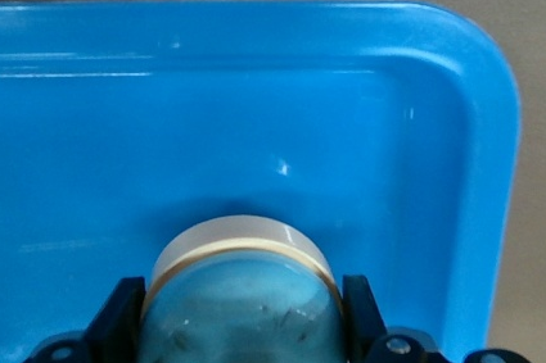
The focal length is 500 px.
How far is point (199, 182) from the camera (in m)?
0.171
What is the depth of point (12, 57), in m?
0.126
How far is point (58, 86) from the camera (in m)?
0.159
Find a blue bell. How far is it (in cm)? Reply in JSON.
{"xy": [242, 320], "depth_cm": 12.2}
